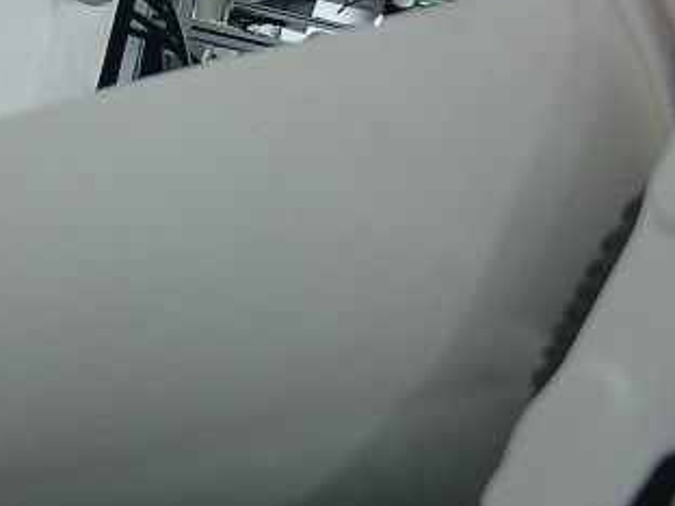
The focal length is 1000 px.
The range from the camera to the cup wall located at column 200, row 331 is 10.1 centimetres.
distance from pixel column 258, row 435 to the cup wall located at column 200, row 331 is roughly 1.2 centimetres
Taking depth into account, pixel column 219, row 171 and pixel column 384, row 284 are 2.1 centimetres apart.
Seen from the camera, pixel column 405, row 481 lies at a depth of 10.5 centimetres.
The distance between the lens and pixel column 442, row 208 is 10.2 centimetres.
